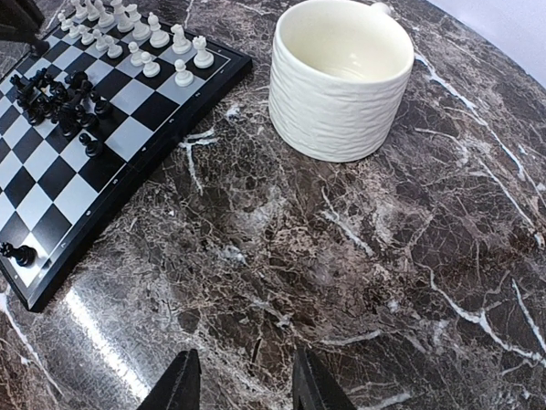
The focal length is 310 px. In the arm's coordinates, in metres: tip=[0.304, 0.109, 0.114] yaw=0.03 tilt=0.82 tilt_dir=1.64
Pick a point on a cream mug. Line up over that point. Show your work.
Cream mug: at (341, 54)
Spot straight below the gripper: (255, 344)
Gap right in the picture ≈ 0.072 m
Gap up in the picture ≈ 0.200 m
Picture right, in the arm's axes = (cos(yaw), sin(yaw)) = (cos(0.03), sin(0.03)) = (1.000, 0.030)
Picture up, in the arm's axes = (-sin(yaw), cos(yaw)) = (-0.030, 1.000)
Move = gap right · picture right + gap up · picture up = 0.072 · (1.000, 0.030) + 0.200 · (-0.030, 1.000) = (0.066, 0.202) m
Target = tip + move = (0.304, 0.109) + (0.066, 0.202) = (0.370, 0.311) m
Distance to move = √(0.066² + 0.202²) = 0.213 m
Already lined up (within 0.02 m)? 0.213 ≥ 0.02, so no
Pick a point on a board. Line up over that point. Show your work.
Board: at (33, 191)
Spot straight below the gripper: (255, 344)
Gap right in the picture ≈ -0.188 m
Gap up in the picture ≈ 0.110 m
Picture right, in the arm's axes = (cos(yaw), sin(yaw)) = (cos(0.03), sin(0.03)) = (1.000, 0.030)
Picture up, in the arm's axes = (-sin(yaw), cos(yaw)) = (-0.030, 1.000)
Move = gap right · picture right + gap up · picture up = -0.188 · (1.000, 0.030) + 0.110 · (-0.030, 1.000) = (-0.191, 0.104) m
Target = tip + move = (0.304, 0.109) + (-0.191, 0.104) = (0.113, 0.213) m
Distance to move = √((-0.191)² + 0.104²) = 0.217 m
Already lined up (within 0.02 m)? 0.217 ≥ 0.02, so no
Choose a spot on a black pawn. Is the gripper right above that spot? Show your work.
Black pawn: at (23, 255)
Spot straight below the gripper: (255, 344)
Gap right in the picture ≈ -0.176 m
Gap up in the picture ≈ 0.052 m
Picture right, in the arm's axes = (cos(yaw), sin(yaw)) = (cos(0.03), sin(0.03)) = (1.000, 0.030)
Picture up, in the arm's axes = (-sin(yaw), cos(yaw)) = (-0.030, 1.000)
Move = gap right · picture right + gap up · picture up = -0.176 · (1.000, 0.030) + 0.052 · (-0.030, 1.000) = (-0.178, 0.047) m
Target = tip + move = (0.304, 0.109) + (-0.178, 0.047) = (0.126, 0.156) m
Distance to move = √((-0.178)² + 0.047²) = 0.184 m
Lined up (within 0.02 m)? 0.184 ≥ 0.02, so no
